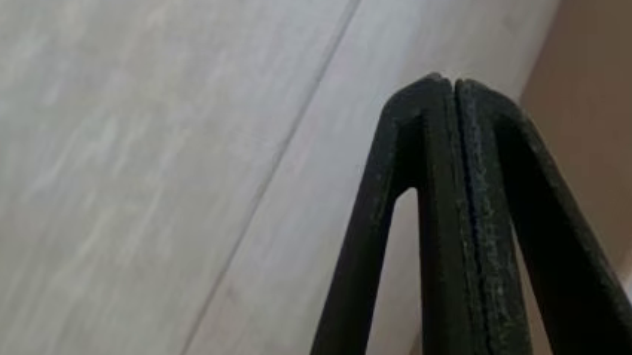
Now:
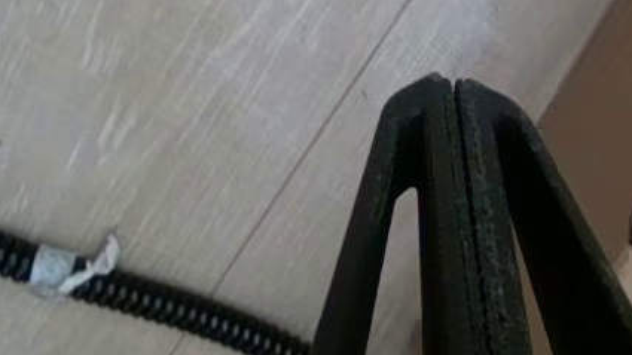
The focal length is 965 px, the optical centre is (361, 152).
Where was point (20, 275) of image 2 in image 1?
out of view
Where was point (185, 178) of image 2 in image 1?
out of view
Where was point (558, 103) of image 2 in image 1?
hidden
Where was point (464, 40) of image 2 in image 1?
[332, 220]
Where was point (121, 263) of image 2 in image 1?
out of view
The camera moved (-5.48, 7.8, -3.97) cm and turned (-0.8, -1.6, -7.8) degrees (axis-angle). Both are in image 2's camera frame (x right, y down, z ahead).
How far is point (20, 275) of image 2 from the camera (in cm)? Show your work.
In image 1: out of view, so can't triangulate
Depth ≈ 47.4 cm
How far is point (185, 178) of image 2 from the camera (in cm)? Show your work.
In image 1: out of view, so can't triangulate
Depth ≈ 48.4 cm
